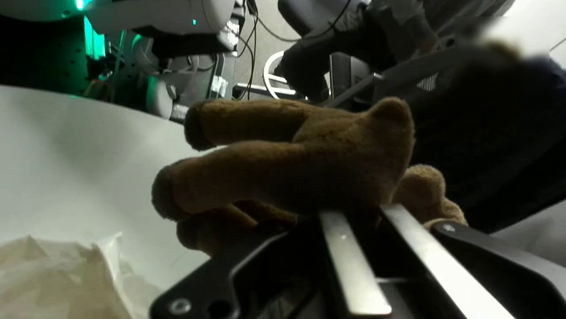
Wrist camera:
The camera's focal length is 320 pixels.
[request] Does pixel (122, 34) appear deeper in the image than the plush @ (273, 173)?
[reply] Yep
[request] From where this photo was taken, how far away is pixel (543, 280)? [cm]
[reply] Around 9.5 centimeters
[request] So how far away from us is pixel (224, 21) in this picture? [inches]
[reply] Around 15.7 inches
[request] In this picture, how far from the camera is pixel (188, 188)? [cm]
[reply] Around 11.7 centimeters
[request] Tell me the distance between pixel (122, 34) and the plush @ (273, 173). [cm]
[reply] Around 45.5 centimeters
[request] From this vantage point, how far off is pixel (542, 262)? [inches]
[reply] Around 4.0 inches
